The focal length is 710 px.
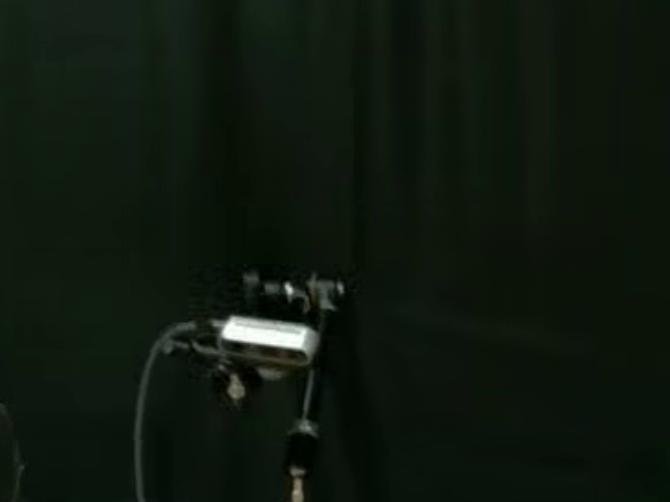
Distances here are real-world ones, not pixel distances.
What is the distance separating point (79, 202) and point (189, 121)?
0.174m

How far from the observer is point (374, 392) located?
2.711ft

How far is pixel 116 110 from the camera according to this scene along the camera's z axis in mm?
849

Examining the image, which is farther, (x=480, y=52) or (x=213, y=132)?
(x=213, y=132)

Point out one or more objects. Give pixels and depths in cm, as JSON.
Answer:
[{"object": "dark curtain", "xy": [548, 138], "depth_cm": 74.4}]

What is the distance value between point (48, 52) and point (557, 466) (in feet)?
2.495

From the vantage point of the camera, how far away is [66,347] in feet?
2.933

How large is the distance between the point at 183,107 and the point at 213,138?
5.1 centimetres

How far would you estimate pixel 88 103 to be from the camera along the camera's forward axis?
85.7cm

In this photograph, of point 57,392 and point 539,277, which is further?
point 57,392

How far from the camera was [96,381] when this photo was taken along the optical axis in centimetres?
88.9

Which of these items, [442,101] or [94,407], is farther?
[94,407]

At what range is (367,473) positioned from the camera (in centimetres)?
83.6

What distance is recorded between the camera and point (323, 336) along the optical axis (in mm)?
816

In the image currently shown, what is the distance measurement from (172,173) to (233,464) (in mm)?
346

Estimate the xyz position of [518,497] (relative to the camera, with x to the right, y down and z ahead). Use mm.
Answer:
(198, 263, 784)

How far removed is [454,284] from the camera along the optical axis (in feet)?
2.587

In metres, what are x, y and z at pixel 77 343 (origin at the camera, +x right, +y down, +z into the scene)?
(-0.314, 0.111, 0.889)
